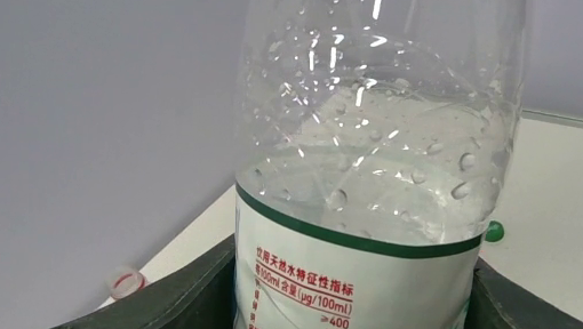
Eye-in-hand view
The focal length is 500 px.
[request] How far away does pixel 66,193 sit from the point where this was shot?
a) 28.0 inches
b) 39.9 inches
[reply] a
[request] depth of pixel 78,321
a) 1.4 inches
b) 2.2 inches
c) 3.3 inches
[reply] c
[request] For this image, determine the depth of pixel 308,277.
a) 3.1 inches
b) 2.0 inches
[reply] a
